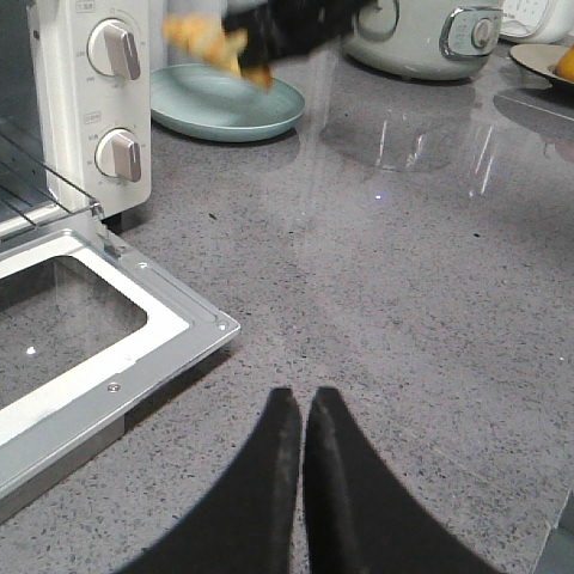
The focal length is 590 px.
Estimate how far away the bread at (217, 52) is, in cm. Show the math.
Actual size ≈ 3.5 cm
Endpoints: (211, 65), (228, 32)
Apparent size = sqrt((228 - 211)^2 + (65 - 32)^2) = 37 px
Depth = focal length * actual size / apparent size = 590 * 3.5 / 37 = 55.8 cm
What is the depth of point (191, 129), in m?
0.633
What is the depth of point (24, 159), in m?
0.416
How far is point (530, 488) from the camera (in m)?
0.333
